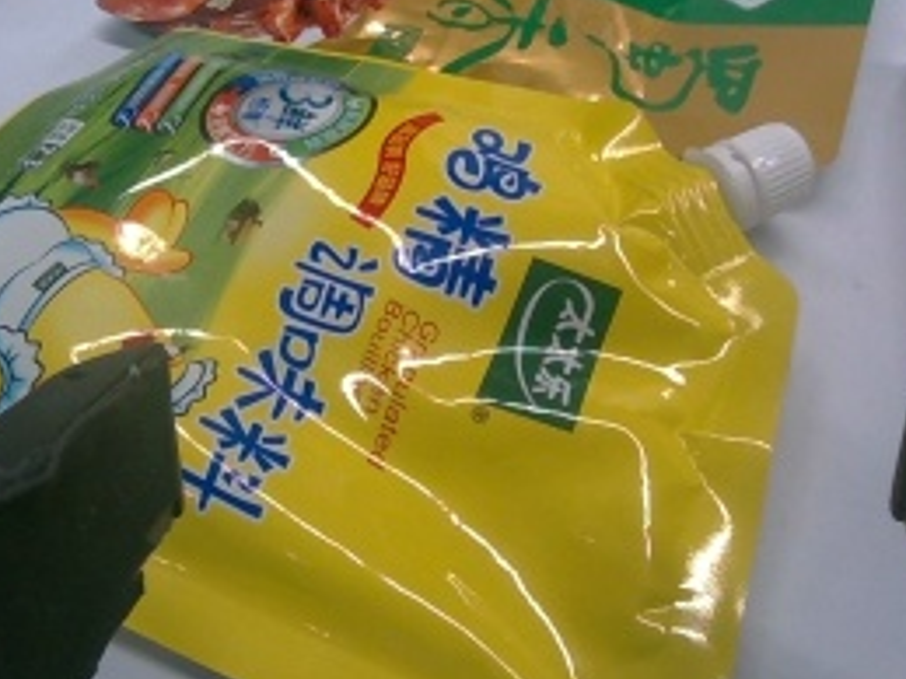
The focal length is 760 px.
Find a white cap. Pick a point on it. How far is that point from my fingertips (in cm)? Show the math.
Where the fingertips would meet: pixel (527, 372), depth ≈ 11.2 cm
White cap: pixel (764, 169), depth ≈ 16.6 cm
Forward = object depth - fingertip depth = 16.6 - 11.2 = 5.4 cm
Right of the fingertips ≈ 5.6 cm
Down from the fingertips ≈ -4.1 cm
Straight-line distance = √(forward² + right² + down²) = √(5.4² + 5.6² + (-4.1)²) = 8.8 cm
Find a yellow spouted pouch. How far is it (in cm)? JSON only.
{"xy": [459, 302], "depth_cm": 15.2}
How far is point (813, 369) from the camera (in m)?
0.160
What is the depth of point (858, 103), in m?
0.208
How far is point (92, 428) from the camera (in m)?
0.072
